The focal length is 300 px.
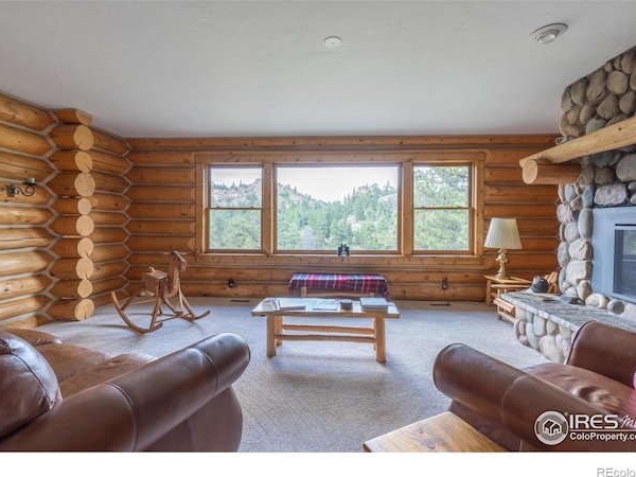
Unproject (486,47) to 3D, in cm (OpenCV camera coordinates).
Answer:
(129, -147, 230)

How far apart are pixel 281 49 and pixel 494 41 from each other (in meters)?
1.62

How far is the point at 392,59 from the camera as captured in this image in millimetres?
2502

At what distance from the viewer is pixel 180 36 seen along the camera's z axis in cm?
224

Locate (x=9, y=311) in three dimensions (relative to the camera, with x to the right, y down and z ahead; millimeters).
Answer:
(-3312, 778, 3330)

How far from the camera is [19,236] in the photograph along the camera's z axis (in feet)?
11.2

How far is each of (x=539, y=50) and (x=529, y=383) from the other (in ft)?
8.51

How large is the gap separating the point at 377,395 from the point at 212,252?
3706 millimetres

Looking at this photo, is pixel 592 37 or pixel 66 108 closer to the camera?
pixel 592 37

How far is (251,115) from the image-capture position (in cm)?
382

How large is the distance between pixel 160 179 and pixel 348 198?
3.03 metres

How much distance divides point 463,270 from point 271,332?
10.5ft

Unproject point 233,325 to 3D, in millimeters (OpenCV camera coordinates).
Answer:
(-990, 1028, 3587)

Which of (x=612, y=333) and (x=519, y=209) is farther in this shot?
(x=519, y=209)

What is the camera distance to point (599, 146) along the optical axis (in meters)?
2.31

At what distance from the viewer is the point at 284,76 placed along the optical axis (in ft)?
9.29

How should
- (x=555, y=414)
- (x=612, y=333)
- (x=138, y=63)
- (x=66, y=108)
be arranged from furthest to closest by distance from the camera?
(x=66, y=108), (x=138, y=63), (x=612, y=333), (x=555, y=414)

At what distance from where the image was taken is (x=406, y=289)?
182 inches

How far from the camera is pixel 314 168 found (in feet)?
15.9

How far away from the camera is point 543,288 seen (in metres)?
3.17

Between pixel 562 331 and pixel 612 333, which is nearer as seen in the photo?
pixel 612 333

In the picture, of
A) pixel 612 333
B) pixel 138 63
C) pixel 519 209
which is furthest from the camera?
pixel 519 209

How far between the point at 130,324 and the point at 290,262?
2224mm
